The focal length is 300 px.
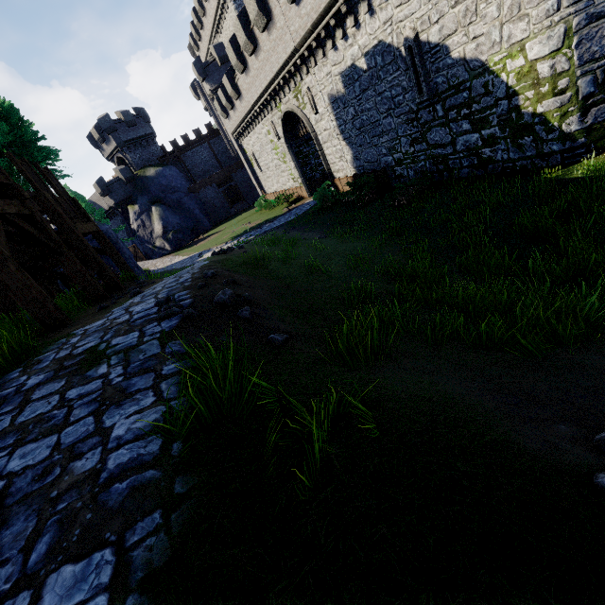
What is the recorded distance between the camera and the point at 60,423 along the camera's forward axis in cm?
263

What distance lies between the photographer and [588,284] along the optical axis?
452cm

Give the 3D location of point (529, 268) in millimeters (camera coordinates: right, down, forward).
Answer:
(4477, -661, 5957)

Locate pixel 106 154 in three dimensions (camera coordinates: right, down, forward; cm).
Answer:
(-2723, -2054, 4200)

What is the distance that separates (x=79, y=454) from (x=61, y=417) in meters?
0.69

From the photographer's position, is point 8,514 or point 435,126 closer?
point 8,514

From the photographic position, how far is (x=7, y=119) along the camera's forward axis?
20.6 metres

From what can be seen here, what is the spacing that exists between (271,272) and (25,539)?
5.52 m

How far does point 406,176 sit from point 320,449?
16536 mm

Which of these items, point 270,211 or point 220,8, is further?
point 220,8

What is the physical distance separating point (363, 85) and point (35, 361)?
16.8 m

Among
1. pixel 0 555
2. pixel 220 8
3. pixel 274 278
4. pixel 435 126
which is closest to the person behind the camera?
pixel 0 555

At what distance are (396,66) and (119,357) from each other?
15.1 meters

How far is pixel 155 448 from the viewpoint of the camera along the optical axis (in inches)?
81.4

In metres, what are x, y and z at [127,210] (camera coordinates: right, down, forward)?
(-23.98, -12.61, 41.38)

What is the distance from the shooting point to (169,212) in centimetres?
3897

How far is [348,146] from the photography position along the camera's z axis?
722 inches

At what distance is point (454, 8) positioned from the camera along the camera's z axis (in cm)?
970

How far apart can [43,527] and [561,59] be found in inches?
531

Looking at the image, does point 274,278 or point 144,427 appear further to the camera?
point 274,278

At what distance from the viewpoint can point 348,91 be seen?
15.7 metres

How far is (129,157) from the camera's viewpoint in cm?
4053

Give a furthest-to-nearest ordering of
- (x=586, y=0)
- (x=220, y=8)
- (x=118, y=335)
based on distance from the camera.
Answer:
1. (x=220, y=8)
2. (x=586, y=0)
3. (x=118, y=335)
